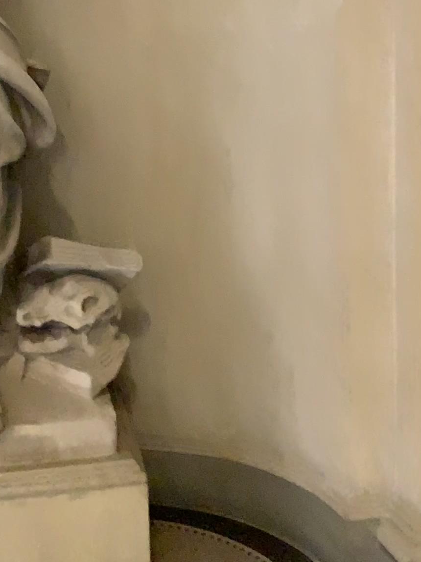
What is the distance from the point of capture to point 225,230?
323 centimetres

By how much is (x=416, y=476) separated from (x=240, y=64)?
1.67 m

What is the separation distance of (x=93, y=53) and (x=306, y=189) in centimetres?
116

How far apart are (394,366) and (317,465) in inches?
19.4

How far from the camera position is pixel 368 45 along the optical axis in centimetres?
263

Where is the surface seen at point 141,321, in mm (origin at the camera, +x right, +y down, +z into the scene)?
(-283, 165, 3213)

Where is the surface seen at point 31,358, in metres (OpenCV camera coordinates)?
(-0.63, 0.27, 2.76)

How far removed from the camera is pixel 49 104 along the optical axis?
3.35 metres

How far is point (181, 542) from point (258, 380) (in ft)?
2.28

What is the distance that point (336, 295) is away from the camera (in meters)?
2.78

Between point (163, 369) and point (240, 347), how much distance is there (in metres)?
0.41

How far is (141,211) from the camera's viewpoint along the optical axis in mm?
3377

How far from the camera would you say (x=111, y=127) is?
3354 millimetres

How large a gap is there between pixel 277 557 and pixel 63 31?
90.6 inches

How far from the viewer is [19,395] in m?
2.68

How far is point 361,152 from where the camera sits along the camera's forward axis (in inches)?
106

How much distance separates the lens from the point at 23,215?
9.88 ft

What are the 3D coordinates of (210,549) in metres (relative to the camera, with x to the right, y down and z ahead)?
(0.00, 1.02, 3.09)
